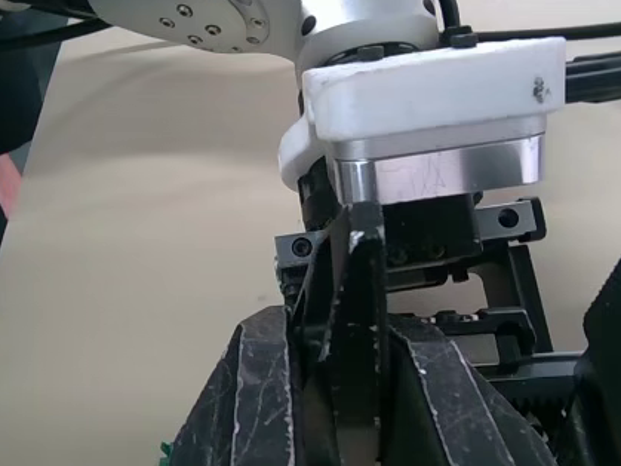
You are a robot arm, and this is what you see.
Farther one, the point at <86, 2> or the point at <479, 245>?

The point at <86, 2>

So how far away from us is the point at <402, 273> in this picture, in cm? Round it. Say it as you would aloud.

Sixteen centimetres

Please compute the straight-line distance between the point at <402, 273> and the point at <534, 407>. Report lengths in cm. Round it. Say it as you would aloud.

Five centimetres

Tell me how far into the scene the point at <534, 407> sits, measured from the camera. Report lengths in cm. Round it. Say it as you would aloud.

Thirteen centimetres

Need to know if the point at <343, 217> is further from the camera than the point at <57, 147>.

No

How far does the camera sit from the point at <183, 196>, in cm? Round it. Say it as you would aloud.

Twenty-three centimetres

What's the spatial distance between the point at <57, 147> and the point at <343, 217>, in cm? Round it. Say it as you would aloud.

Twenty-two centimetres

